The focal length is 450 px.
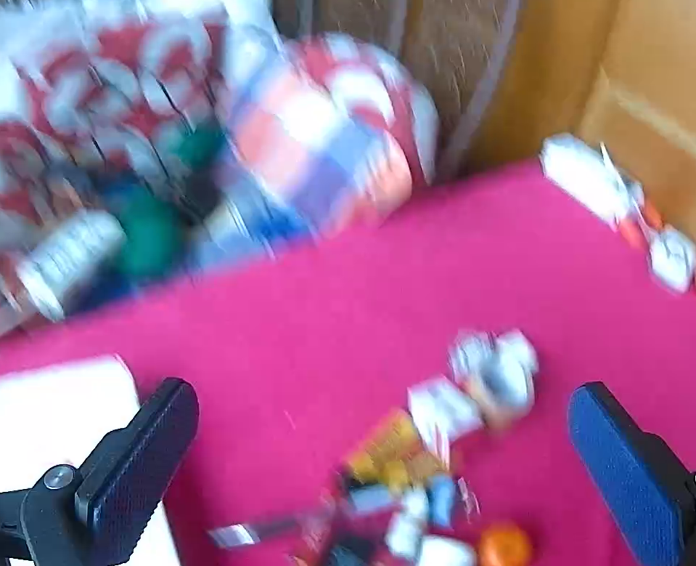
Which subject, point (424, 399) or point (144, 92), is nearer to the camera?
point (424, 399)

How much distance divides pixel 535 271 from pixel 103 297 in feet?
1.57

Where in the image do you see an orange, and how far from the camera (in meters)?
(503, 549), 0.249 meters

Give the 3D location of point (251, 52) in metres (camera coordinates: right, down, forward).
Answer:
(-0.159, -0.362, 0.633)

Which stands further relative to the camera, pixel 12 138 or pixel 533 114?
pixel 533 114

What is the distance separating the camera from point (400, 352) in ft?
1.28

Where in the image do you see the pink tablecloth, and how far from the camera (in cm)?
[317, 312], 41.4 cm

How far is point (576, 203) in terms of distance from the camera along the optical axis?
566 millimetres

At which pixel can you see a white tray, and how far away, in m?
(17, 426), 0.291 m

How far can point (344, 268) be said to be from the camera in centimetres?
45.3

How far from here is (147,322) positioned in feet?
1.27

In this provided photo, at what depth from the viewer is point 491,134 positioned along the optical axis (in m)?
0.71

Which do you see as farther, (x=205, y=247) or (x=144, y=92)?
(x=144, y=92)

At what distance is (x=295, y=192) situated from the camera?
1.729ft

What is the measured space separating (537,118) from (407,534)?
2.018 feet

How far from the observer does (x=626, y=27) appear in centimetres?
45.8

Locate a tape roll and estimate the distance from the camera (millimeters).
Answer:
[492,371], 333 millimeters

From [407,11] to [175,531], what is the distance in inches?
28.45

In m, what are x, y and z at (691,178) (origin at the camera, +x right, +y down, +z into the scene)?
(0.466, -0.139, 0.465)

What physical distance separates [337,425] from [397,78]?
0.39 m

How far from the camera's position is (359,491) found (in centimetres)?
28.5
